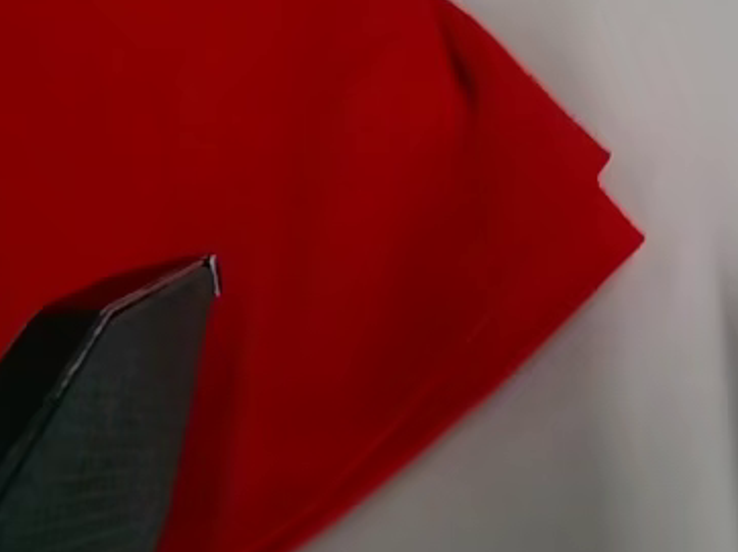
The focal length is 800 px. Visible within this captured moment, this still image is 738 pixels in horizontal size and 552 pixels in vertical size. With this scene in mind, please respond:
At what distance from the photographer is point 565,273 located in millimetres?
117

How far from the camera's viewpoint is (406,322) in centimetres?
11.7

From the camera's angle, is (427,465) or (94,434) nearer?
(94,434)

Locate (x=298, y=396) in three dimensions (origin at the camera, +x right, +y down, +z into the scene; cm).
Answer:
(-1.0, 1.7, 11.7)

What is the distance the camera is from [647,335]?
11.6cm

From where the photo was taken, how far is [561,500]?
113mm

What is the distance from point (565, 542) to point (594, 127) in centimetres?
6.4

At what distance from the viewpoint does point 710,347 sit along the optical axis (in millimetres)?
113

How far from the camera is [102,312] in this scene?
0.076 m

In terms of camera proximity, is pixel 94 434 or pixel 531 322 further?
pixel 531 322

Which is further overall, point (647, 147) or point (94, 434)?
point (647, 147)

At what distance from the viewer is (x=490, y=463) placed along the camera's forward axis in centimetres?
11.6

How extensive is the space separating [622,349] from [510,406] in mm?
19

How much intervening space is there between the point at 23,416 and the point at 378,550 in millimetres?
64

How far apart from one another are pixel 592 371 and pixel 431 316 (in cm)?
2.5

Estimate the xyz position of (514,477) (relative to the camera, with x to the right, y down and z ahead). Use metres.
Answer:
(0.021, 0.029, 0.115)

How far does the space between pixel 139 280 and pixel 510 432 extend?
0.056 meters

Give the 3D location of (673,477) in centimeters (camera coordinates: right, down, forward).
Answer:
(4.3, 2.8, 11.0)

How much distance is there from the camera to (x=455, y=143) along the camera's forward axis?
11.8 cm

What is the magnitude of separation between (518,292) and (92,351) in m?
0.064

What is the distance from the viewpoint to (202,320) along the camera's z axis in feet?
0.327
